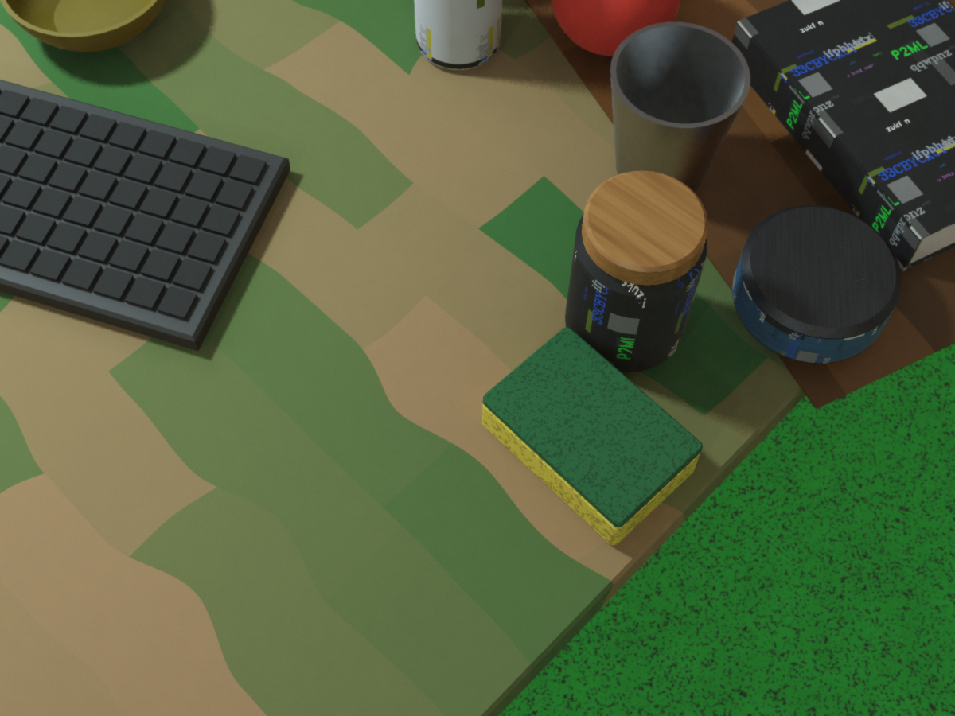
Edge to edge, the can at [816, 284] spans 83 mm.
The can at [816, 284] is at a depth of 668 mm.
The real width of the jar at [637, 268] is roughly 63 mm.
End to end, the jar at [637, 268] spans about 103 mm.
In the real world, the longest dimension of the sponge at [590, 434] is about 99 mm.
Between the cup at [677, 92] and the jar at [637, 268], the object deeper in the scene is the cup.
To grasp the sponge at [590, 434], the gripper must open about 68 mm.
